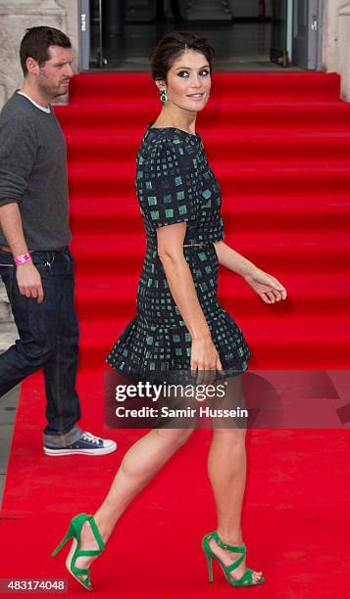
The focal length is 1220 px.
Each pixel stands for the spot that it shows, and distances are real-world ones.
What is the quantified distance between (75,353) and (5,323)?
2.22 metres

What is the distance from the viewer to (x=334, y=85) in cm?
999

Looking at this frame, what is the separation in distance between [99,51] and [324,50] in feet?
6.76

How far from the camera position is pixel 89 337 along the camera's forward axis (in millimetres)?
7555

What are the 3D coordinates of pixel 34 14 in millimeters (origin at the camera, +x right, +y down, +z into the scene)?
(-1048, -2137, 9094)

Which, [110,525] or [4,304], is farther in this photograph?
[4,304]

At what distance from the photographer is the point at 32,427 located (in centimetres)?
641

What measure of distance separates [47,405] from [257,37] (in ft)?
40.3

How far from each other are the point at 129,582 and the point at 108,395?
2429 millimetres

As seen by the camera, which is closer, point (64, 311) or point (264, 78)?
point (64, 311)

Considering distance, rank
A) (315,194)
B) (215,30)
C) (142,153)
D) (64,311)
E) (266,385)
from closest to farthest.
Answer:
(142,153) < (64,311) < (266,385) < (315,194) < (215,30)

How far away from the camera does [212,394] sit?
14.4ft

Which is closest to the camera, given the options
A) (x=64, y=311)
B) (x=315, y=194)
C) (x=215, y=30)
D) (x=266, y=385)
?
(x=64, y=311)

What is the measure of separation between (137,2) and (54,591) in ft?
63.1

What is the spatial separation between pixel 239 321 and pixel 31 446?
6.90 ft

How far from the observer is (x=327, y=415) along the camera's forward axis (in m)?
6.57

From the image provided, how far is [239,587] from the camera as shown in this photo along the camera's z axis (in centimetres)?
454

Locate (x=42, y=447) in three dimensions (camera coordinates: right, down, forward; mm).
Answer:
(-664, 745, 6102)

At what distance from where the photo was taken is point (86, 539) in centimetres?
444

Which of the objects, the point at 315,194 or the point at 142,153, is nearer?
the point at 142,153

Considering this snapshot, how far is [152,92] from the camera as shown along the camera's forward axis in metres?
9.87

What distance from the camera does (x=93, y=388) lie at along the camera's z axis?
23.4ft

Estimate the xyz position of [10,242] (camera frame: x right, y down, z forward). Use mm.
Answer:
(-728, -253, 5375)
